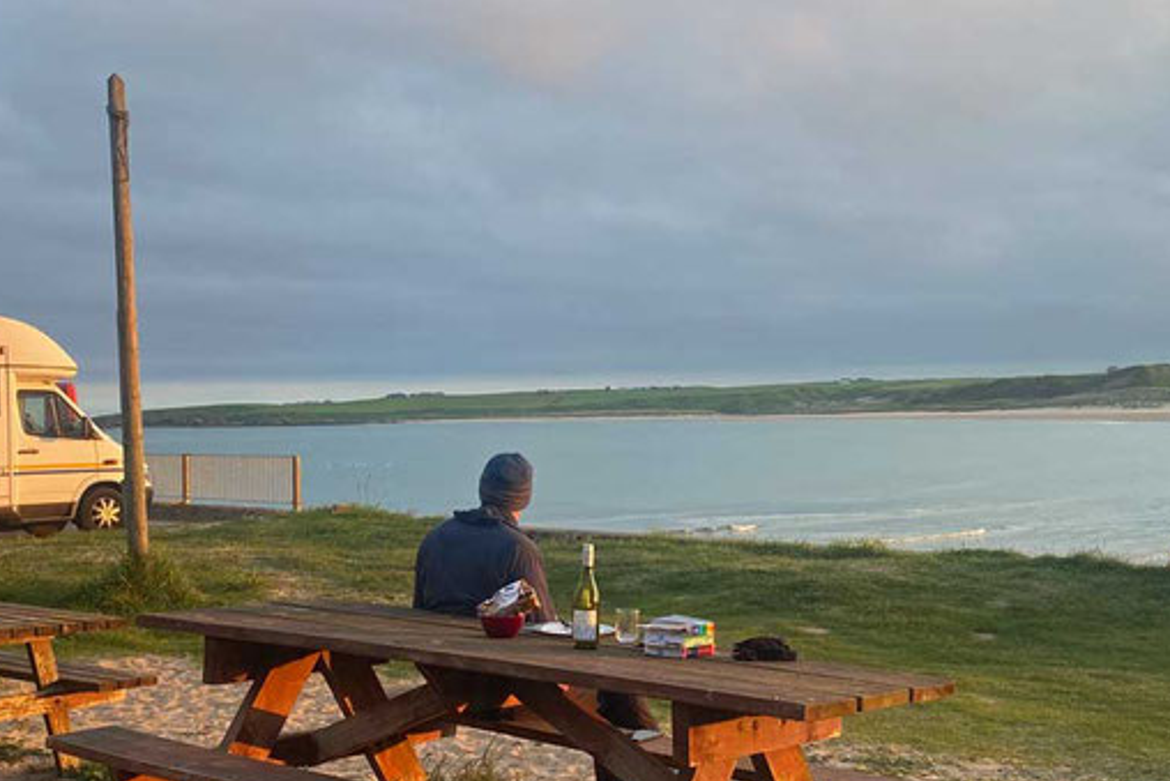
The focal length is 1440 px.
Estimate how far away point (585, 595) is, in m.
4.44
